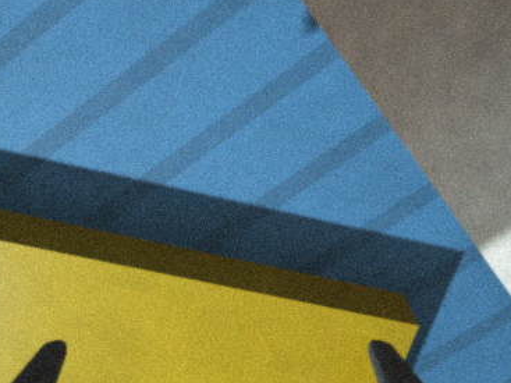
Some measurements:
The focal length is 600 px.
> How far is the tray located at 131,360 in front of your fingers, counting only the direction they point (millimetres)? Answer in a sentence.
Depth-wise, along the approach, the tray located at 131,360 lies in front of the fingers by 59 millimetres.
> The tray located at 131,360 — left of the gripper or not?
yes
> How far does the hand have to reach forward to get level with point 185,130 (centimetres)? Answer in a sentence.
Moving straight along its axis, the tool tip reaches the level of point 185,130 after 6.1 centimetres.
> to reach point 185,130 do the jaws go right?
no
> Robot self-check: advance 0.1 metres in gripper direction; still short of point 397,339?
no
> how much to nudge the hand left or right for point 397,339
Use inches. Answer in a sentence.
To line the gripper up with point 397,339, it needs to move 2.3 inches to the right.
